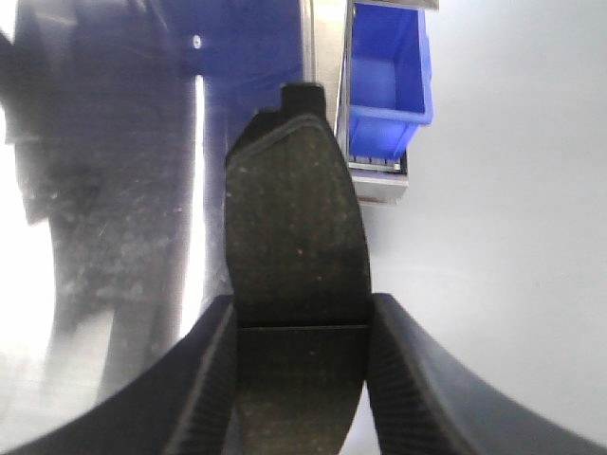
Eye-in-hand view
depth reading for the spot at pixel (115,327):
35.3cm
the spot at pixel (579,347) z distance from camera:
115.5cm
the spot at pixel (431,261) or the spot at pixel (109,60) in front:
The spot at pixel (109,60)
which nearer the spot at pixel (489,13) or the spot at pixel (356,125):
The spot at pixel (356,125)
depth to the spot at pixel (143,88):
46.7cm
Euclidean distance the spot at pixel (356,125) to the spot at pixel (115,327):
83.6cm
